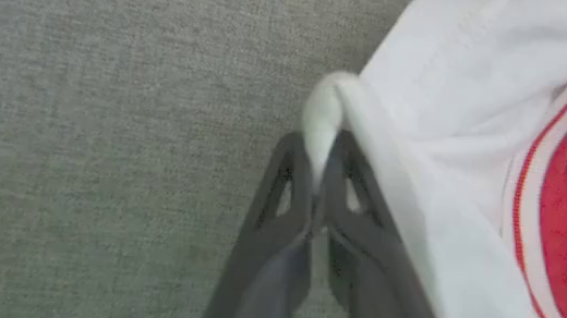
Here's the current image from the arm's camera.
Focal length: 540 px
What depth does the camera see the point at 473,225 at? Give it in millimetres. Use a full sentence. The point at 473,225 appears at a camera distance of 133 mm.
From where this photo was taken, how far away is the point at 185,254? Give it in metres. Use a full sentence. From the lens, the point at 185,254 is about 0.145 m away.
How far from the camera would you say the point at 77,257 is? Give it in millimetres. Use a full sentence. The distance from the camera to the point at 77,257 is 134 mm.
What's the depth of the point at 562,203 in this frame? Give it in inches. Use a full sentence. The depth of the point at 562,203 is 7.0 in.
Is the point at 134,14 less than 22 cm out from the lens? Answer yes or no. Yes
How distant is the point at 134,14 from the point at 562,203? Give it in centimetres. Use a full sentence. Measured in 3D, the distance from the point at 562,203 to the point at 134,14 is 14.8 cm.
